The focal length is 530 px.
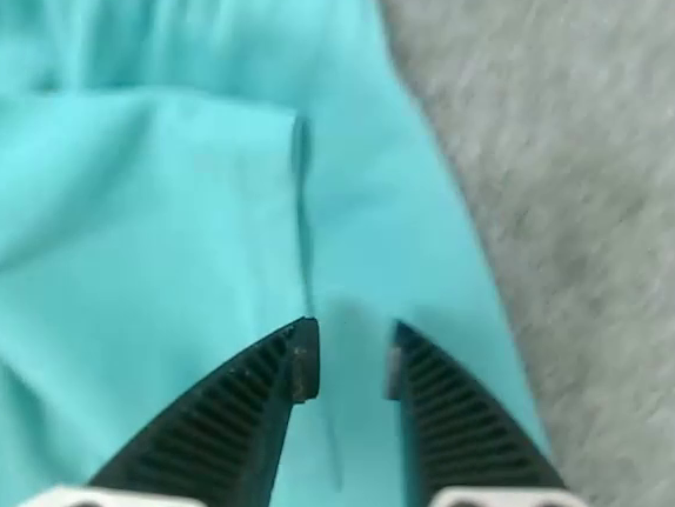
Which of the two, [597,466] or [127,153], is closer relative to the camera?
[127,153]

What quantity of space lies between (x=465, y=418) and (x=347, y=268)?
0.059 meters

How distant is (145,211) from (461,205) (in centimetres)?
8.4

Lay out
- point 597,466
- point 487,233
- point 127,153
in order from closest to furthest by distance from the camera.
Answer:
1. point 127,153
2. point 487,233
3. point 597,466

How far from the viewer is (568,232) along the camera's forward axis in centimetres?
15.5

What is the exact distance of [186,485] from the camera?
8.1cm

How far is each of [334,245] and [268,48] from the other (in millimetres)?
52

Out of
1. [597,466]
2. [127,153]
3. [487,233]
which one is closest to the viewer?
[127,153]

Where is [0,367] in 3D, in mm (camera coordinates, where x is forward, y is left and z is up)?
(141, 87, -30)

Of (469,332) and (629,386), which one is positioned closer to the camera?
(469,332)

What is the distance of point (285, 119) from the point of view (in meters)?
0.132

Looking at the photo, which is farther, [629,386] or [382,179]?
[629,386]

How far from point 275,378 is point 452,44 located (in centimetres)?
9.7

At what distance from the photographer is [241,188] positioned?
13.6 cm

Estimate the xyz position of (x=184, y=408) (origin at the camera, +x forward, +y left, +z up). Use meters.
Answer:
(0.096, 0.027, -0.028)

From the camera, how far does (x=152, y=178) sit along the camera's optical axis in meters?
0.133

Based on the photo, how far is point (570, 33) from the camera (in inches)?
5.68

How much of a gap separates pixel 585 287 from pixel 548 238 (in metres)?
0.020

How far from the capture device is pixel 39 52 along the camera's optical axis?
125mm

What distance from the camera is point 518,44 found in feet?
0.468

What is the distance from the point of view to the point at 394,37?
13.8cm

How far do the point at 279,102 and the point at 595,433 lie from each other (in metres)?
0.143

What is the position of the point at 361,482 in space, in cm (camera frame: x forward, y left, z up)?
(15.5, -0.7, -6.7)
